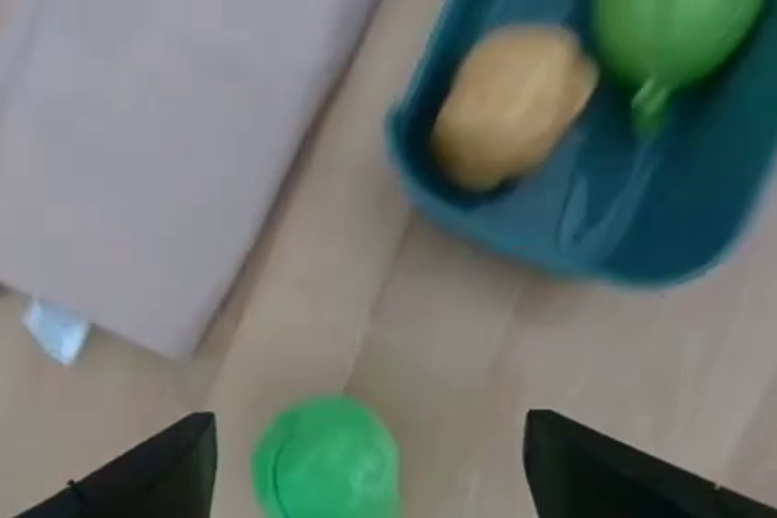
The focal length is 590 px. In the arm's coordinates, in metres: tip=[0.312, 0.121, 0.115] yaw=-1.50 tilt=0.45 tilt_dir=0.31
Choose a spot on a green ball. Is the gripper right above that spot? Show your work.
Green ball: at (327, 450)
Where the gripper would land: (372, 408)
Error right in the image: about -0.013 m
Error up in the image: about -0.012 m
Image right, in the arm's axes = (cos(yaw), sin(yaw)) = (cos(-1.50), sin(-1.50)) = (0.071, -0.997)
Image up, in the arm's axes = (-sin(yaw), cos(yaw)) = (0.997, 0.071)
Move = error right * image right + error up * image up = -0.013 * (0.071, -0.997) + (-0.012) * (0.997, 0.071) = (-0.013, 0.012) m
Target = tip + move = (0.312, 0.121) + (-0.013, 0.012) = (0.299, 0.133) m
Distance to move = sqrt((-0.013)^2 + 0.012^2) = 0.018 m
Lined up (within 0.02 m)? 0.018 < 0.02, so yes
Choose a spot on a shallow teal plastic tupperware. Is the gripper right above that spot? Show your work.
Shallow teal plastic tupperware: at (629, 213)
Where the gripper would land: (372, 408)
Error right in the image: about 0.090 m
Error up in the image: about 0.068 m
Image right, in the arm's axes = (cos(yaw), sin(yaw)) = (cos(-1.50), sin(-1.50)) = (0.071, -0.997)
Image up, in the arm's axes = (-sin(yaw), cos(yaw)) = (0.997, 0.071)
Move = error right * image right + error up * image up = 0.090 * (0.071, -0.997) + 0.068 * (0.997, 0.071) = (0.074, -0.085) m
Target = tip + move = (0.312, 0.121) + (0.074, -0.085) = (0.386, 0.036) m
Distance to move = sqrt(0.074^2 + (-0.085)^2) = 0.113 m
Lined up (within 0.02 m)? 0.113 >= 0.02, so no
